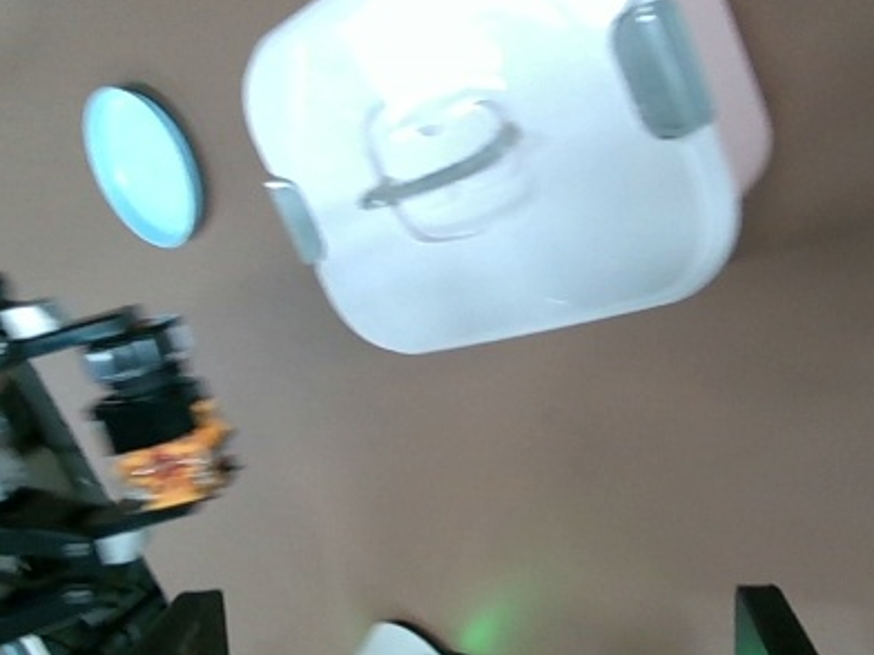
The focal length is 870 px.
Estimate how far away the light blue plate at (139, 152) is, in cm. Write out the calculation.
True span ≈ 18.5 cm
Edge pixels: (106, 88), (182, 241)
Span in pixels = √((182 - 106)² + (241 - 88)²) = 171 px
Depth = focal length · true span / span in pixels = 870 · 18.5 / 171 = 94.1 cm
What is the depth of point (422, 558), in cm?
100.0
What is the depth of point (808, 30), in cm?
52.3
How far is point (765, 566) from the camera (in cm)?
71.5
